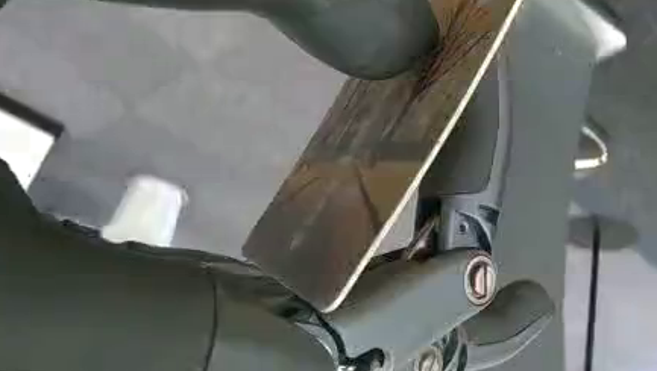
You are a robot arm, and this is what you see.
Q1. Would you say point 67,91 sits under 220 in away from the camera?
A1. Yes

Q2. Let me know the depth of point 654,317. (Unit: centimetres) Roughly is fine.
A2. 281 cm

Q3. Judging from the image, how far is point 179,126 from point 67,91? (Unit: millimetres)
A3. 386 mm

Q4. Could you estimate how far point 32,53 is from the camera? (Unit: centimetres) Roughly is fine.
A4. 213 cm

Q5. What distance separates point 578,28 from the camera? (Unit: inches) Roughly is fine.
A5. 53 in

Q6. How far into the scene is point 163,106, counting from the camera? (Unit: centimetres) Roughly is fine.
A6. 221 cm

